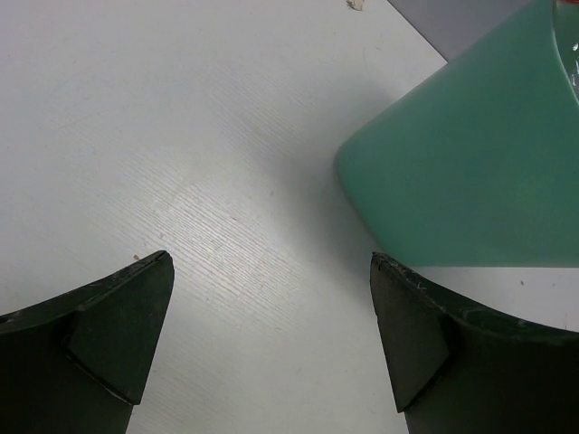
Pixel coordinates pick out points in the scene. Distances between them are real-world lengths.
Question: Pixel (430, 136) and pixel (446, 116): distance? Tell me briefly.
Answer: Best guess: 2.2 cm.

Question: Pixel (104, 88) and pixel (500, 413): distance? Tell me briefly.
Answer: Best guess: 38.7 cm.

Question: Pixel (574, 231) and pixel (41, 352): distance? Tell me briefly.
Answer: Best guess: 28.5 cm.

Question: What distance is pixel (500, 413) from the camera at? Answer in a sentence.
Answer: The depth is 6.4 cm.

